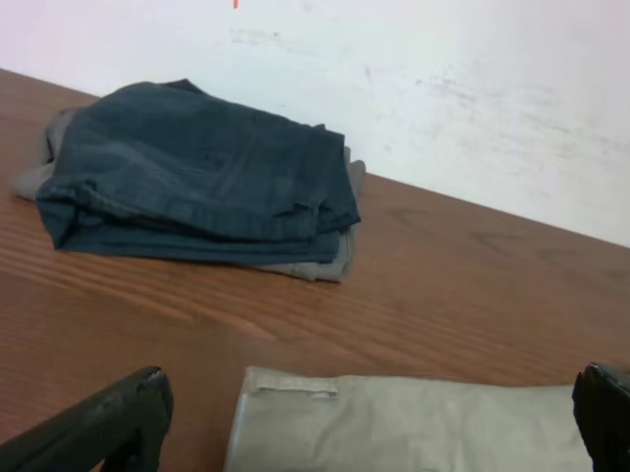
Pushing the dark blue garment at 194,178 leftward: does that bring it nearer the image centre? no
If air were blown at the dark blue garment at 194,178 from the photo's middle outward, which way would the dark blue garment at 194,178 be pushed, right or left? left
